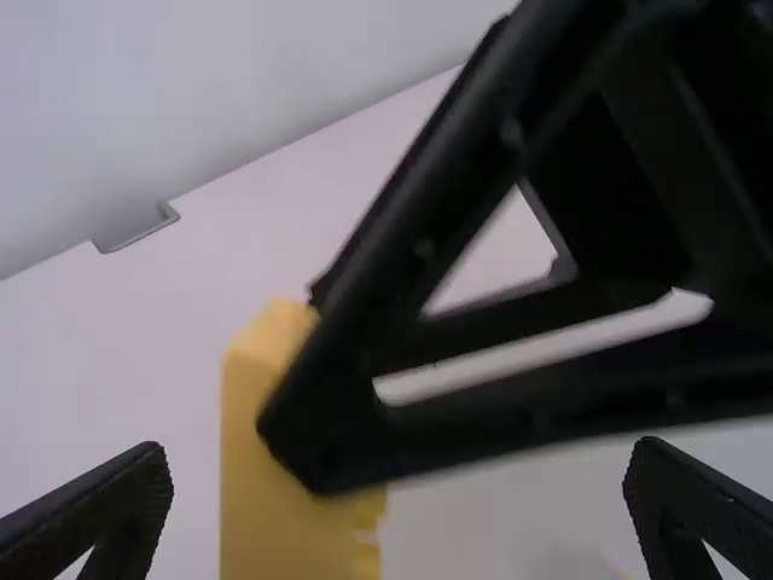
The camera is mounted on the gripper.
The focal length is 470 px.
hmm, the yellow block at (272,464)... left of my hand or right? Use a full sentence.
To center on the yellow block at (272,464), the arm must translate left.

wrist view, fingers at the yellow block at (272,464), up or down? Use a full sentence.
In image space, the end effector points at the yellow block at (272,464) after moving up.

